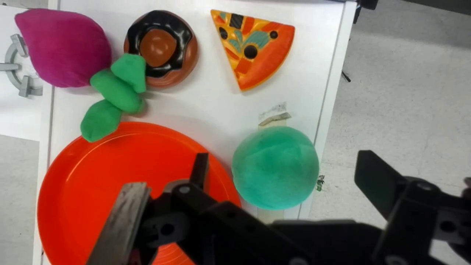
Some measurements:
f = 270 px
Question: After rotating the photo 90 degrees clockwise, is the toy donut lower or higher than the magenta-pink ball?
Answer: lower

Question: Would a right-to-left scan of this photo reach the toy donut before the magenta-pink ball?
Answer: yes

